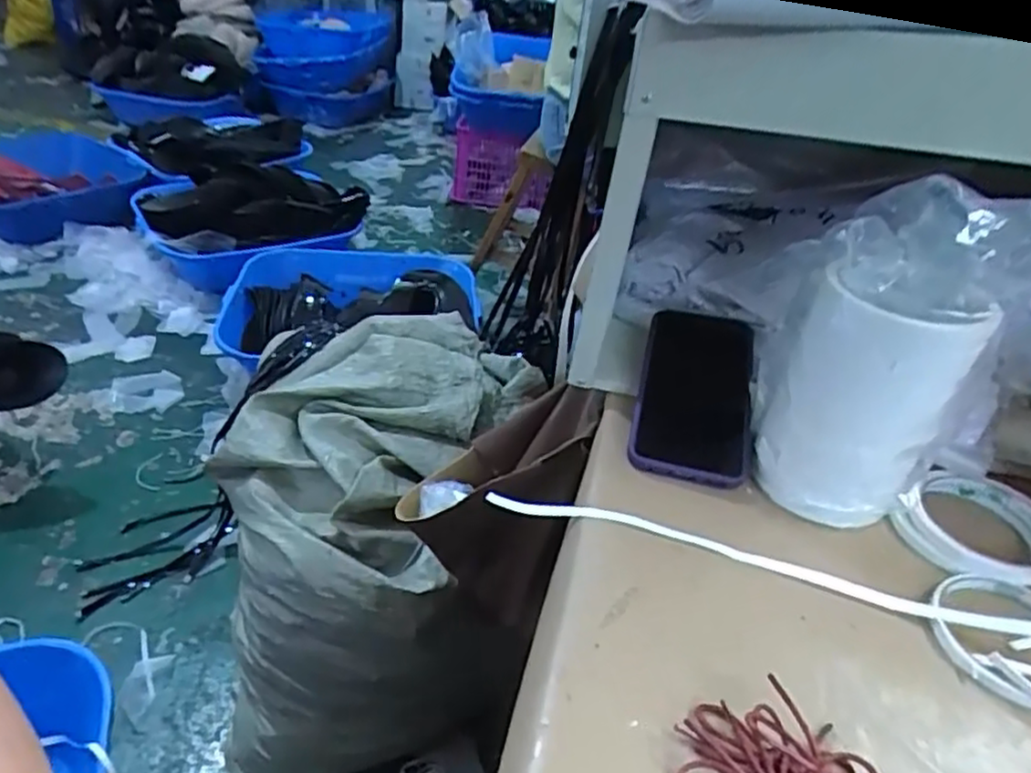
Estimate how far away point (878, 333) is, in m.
0.38
